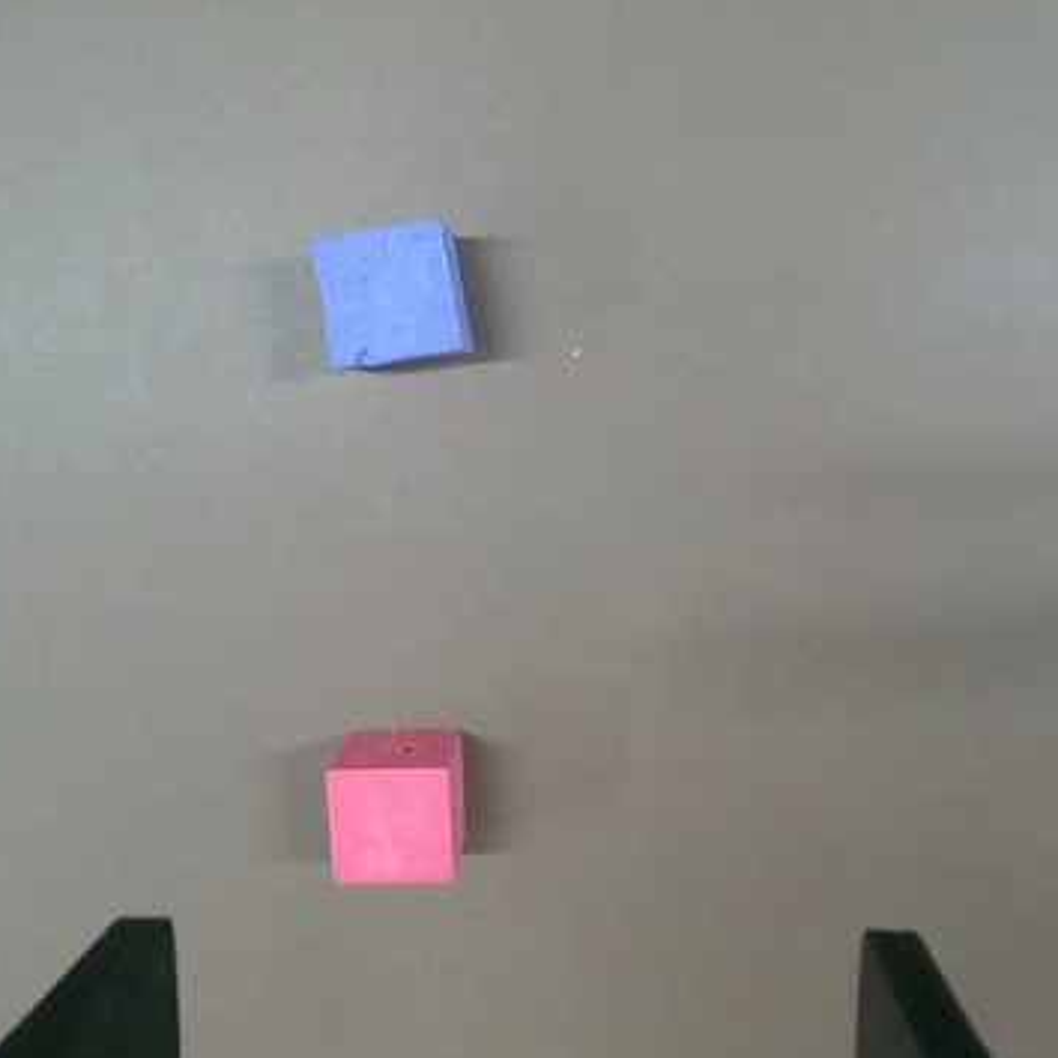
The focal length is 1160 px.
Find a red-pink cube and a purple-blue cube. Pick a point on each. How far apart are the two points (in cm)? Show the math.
Red-pink cube: pixel (393, 784), depth ≈ 56.3 cm
Purple-blue cube: pixel (387, 282), depth ≈ 52.1 cm
Gap in the image plane ≈ 23.4 cm
Depth gap = 56.3 - 52.1 = 4.2 cm
Distance = sqrt(gap in the image plane^2 + depth gap^2) = sqrt(23.4^2 + 4.2^2) = 23.8 cm
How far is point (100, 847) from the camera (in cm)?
62.4
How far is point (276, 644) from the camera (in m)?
0.61
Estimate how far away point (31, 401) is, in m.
0.59
